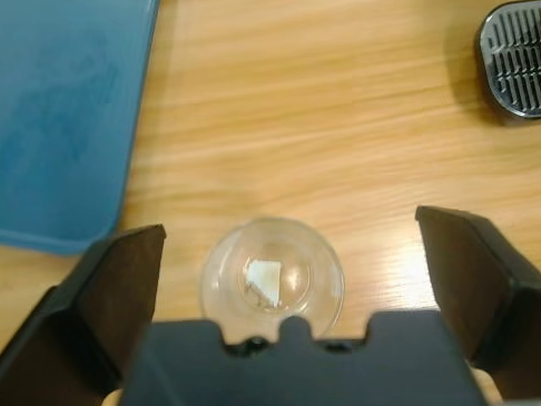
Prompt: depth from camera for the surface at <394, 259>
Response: I'd say 23.9 cm.

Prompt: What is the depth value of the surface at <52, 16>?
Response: Close to 27.0 cm.

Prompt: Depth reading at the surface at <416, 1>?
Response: I'd say 26.6 cm.

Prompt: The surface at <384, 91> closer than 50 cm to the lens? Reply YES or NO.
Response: YES

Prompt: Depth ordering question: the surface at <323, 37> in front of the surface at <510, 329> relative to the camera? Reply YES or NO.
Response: NO

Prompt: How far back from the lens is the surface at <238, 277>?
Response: About 22.7 cm from the camera.

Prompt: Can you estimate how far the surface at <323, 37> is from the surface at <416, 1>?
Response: Just about 7.7 cm.

